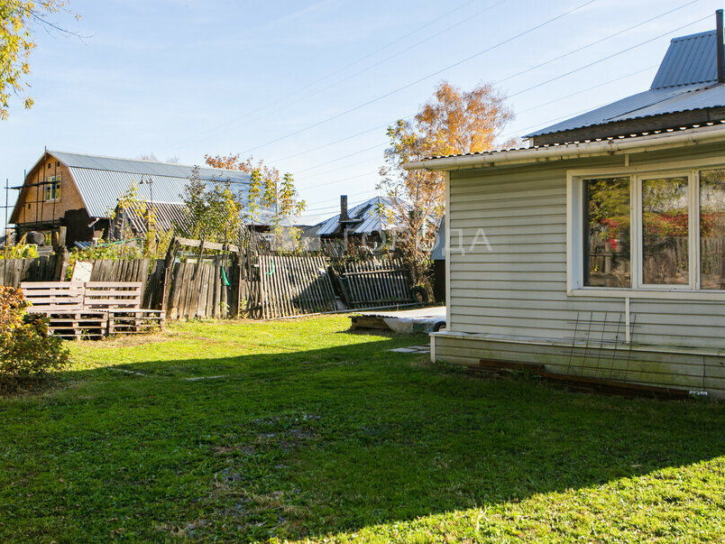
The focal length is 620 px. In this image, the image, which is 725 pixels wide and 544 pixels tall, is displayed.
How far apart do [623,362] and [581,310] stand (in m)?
0.73

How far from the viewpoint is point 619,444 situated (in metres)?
4.75

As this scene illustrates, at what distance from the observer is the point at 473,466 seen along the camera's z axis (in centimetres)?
428

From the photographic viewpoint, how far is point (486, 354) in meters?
7.85

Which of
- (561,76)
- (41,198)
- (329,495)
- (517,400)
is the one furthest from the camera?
(41,198)

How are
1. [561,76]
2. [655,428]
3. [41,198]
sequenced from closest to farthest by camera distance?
[655,428]
[561,76]
[41,198]

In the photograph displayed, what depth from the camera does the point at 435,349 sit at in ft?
27.6

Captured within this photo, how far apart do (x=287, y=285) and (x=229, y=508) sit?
12.6m

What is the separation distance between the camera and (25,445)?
4828 millimetres

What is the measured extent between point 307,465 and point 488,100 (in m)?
27.4

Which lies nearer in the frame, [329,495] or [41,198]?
[329,495]

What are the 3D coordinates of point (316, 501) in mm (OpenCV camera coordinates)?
(-269, 1359, 3698)

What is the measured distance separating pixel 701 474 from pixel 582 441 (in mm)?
947

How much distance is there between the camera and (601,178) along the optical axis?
7.07 meters

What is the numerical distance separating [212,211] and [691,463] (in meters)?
17.8

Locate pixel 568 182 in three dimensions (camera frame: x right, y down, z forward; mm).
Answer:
(2402, -1041, 7167)

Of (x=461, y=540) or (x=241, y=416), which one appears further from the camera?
(x=241, y=416)

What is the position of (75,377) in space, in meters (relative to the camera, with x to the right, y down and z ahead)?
(-3.47, 1.28, 7.63)

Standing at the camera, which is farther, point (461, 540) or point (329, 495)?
point (329, 495)

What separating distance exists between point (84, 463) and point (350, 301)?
13427mm

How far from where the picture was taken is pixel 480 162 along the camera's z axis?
7.43 meters

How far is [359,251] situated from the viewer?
1959 centimetres

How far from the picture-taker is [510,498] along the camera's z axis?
3.69m
